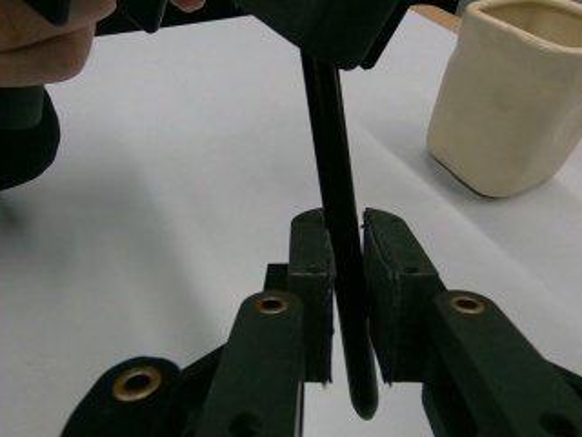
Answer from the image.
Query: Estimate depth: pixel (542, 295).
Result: 217 millimetres.
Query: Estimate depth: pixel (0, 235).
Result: 245 millimetres.
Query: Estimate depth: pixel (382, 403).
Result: 178 millimetres.
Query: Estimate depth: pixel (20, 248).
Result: 238 millimetres.
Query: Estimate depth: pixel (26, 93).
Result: 139 millimetres.
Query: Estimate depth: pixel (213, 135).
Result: 320 millimetres.
